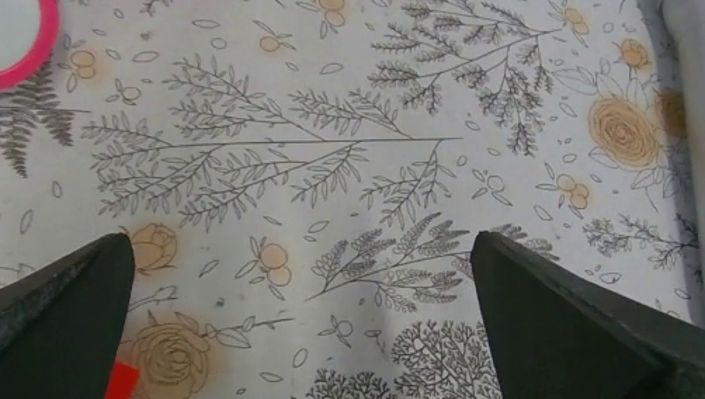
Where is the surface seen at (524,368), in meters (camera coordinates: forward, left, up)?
(0.120, -0.032, -0.032)

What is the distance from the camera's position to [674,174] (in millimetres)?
308

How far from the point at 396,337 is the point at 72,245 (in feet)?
0.395

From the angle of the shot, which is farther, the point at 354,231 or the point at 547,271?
the point at 354,231

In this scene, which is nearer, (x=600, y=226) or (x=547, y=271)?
(x=547, y=271)

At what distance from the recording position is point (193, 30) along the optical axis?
25.4cm

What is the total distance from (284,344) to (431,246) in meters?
0.073

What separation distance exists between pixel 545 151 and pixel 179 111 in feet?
0.547

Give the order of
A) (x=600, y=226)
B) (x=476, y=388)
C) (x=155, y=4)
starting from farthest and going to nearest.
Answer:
(x=600, y=226)
(x=155, y=4)
(x=476, y=388)

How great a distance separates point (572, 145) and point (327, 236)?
0.440 ft

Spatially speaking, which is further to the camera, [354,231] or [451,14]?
[451,14]

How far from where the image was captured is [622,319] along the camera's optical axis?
9.6 cm

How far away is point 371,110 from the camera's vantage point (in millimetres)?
266

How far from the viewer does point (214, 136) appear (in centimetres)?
23.6

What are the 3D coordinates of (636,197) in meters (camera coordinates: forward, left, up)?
(0.294, -0.132, 0.001)

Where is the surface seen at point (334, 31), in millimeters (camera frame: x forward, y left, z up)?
(278, 9, 78)

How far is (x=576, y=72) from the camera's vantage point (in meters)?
0.317

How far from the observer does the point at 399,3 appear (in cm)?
29.8

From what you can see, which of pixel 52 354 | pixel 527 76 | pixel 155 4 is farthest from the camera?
pixel 527 76

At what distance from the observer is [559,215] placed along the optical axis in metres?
0.275

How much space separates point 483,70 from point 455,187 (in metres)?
0.069

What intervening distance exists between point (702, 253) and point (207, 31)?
24.0 centimetres

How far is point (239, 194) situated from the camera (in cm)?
23.0
